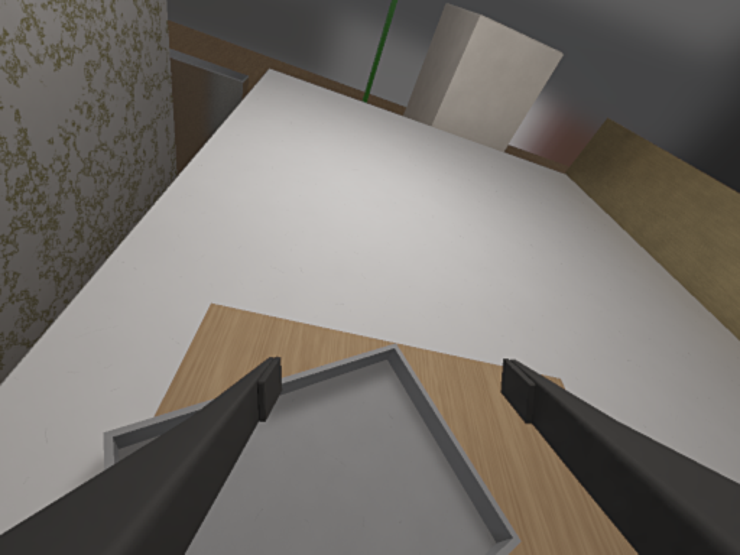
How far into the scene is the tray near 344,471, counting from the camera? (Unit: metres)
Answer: Roughly 0.259m.
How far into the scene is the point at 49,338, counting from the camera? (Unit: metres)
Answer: Roughly 0.262m.
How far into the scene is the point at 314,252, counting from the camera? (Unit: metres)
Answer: Roughly 0.443m.
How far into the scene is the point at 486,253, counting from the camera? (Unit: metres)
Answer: Roughly 0.597m.
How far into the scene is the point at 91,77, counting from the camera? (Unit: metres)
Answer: Roughly 0.659m.
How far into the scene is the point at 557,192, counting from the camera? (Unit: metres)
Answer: Roughly 1.027m.
